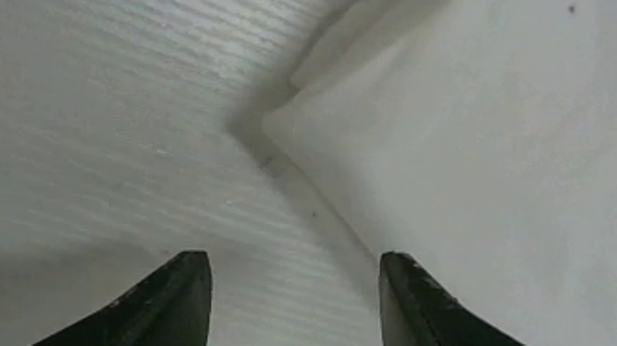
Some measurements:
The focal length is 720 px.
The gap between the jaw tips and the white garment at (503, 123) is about eight centimetres.
